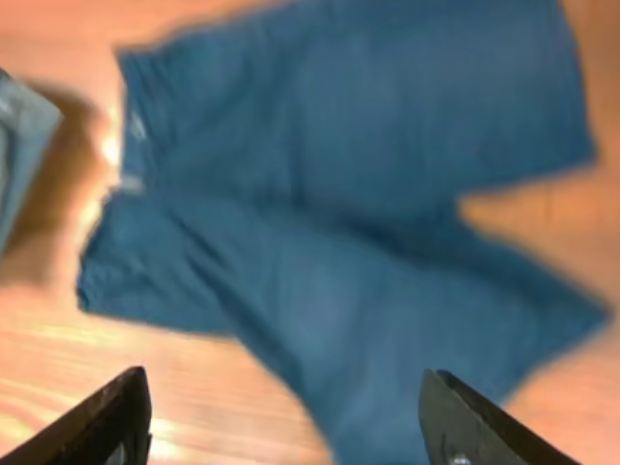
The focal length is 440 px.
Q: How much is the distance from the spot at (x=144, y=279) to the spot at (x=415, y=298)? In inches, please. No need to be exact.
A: approximately 10 inches
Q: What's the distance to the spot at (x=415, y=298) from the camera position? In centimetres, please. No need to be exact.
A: approximately 37 centimetres
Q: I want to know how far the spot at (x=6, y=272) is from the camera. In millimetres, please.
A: approximately 552 millimetres
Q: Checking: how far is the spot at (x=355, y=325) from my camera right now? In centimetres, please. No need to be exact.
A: approximately 38 centimetres
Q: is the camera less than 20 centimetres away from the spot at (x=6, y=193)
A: no
